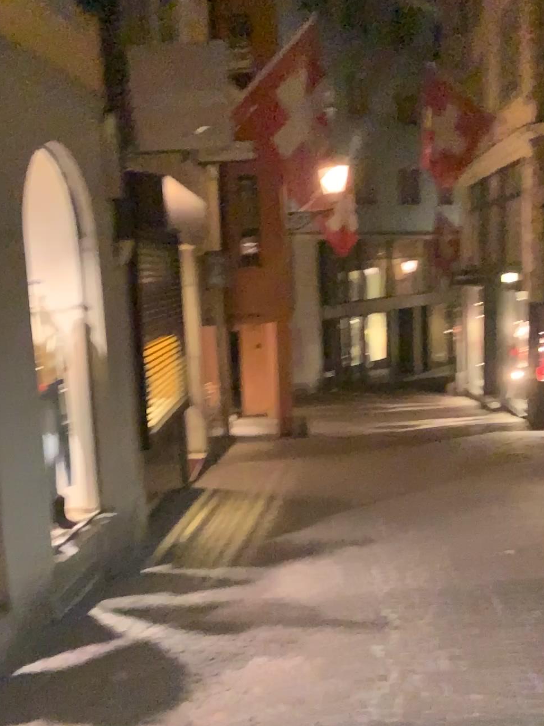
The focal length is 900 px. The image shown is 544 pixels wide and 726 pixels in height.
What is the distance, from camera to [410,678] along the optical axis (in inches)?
167

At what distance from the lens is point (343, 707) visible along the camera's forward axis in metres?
3.92

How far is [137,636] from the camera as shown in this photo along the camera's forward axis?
15.9 feet

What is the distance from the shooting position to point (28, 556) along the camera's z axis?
486cm

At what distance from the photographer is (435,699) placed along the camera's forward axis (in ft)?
13.1

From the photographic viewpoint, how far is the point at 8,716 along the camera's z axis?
12.6 feet

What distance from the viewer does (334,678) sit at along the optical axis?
4243mm
